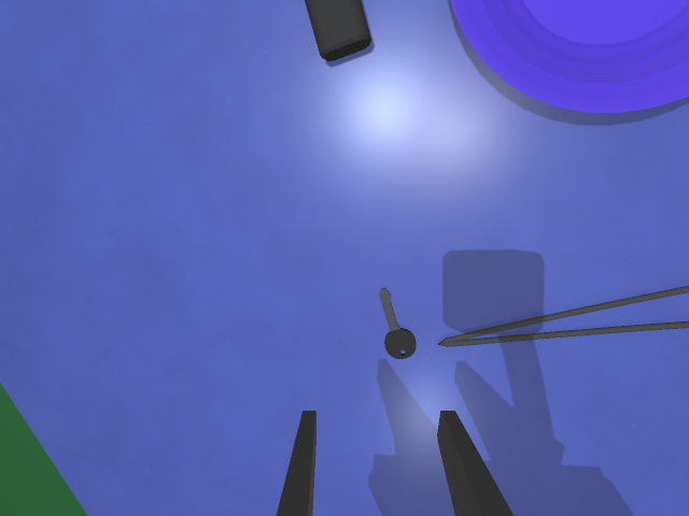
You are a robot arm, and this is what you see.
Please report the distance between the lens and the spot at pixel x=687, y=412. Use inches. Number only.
9.6
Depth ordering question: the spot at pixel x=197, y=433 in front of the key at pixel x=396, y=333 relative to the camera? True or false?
false
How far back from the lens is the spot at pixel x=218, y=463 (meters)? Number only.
0.315
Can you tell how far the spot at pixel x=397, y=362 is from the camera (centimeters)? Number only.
27.2
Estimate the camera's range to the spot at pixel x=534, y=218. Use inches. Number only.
9.4
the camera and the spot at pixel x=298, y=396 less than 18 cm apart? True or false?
false
